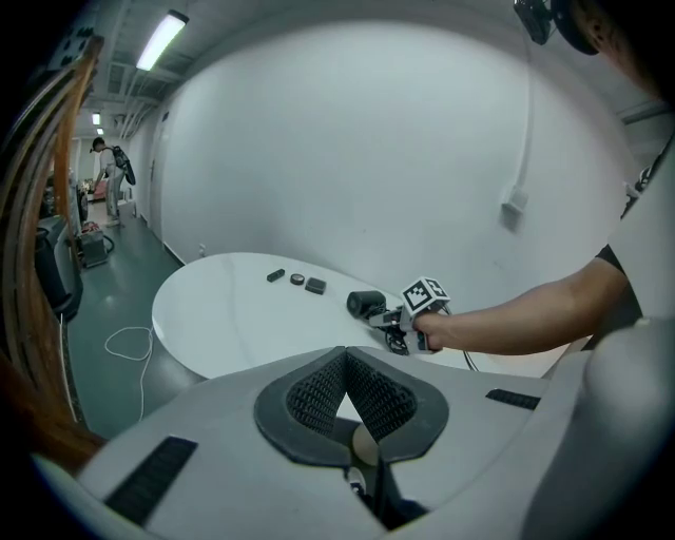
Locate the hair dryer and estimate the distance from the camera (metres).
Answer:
[365,305], 0.453 metres

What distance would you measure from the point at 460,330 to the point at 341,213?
59.0cm

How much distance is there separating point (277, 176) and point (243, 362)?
79.5cm

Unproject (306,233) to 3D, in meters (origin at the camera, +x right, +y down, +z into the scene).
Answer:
(-0.163, -0.172, 0.743)

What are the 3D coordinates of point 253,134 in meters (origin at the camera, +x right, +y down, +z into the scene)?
(-0.486, -0.760, 0.668)

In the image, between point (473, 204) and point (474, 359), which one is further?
point (473, 204)

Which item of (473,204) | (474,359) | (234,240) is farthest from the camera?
(234,240)

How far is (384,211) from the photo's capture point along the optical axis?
60.6 centimetres

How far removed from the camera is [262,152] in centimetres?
68.7

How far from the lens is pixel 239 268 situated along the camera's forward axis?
515mm

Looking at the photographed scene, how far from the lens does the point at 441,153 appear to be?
18.35 inches

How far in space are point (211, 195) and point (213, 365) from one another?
46.63 inches

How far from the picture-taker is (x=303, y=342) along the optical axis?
348 mm

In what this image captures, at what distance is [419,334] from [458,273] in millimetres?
425

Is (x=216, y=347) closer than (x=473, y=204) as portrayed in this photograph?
Yes

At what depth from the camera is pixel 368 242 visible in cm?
66.2

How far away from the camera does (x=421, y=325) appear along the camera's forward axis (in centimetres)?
31.2

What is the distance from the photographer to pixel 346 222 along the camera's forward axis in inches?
26.23
